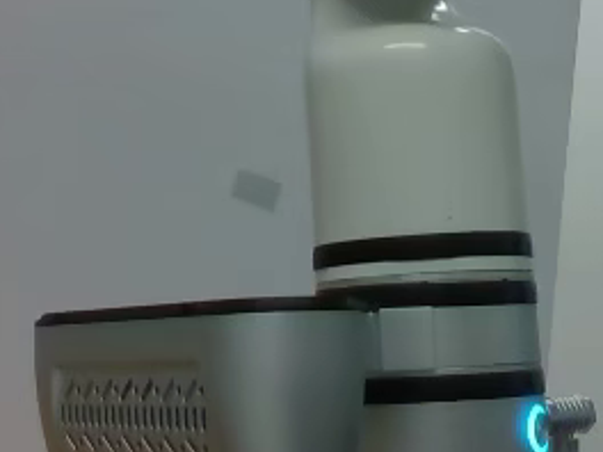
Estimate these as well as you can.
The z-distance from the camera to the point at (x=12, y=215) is 91.0 cm.
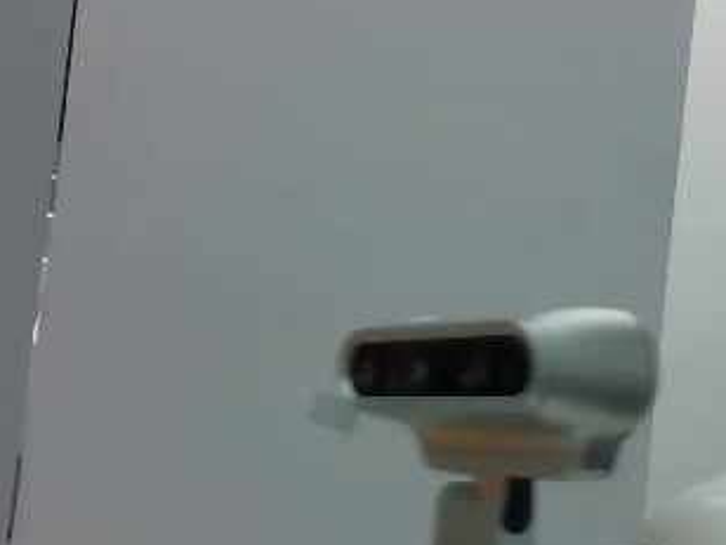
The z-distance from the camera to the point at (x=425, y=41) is 93.9 cm.
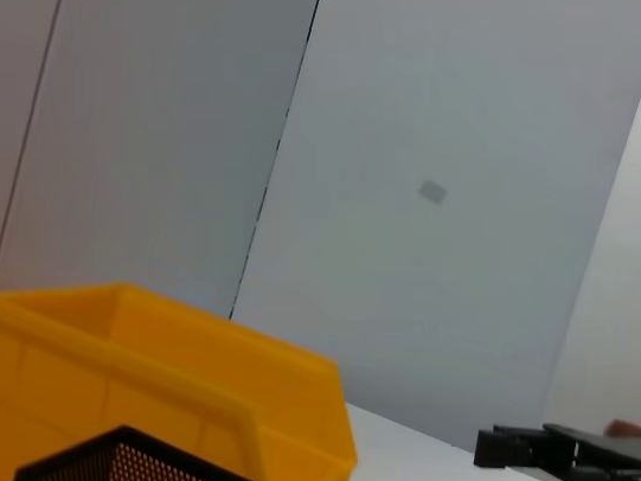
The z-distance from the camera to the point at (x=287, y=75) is 85.4 cm.
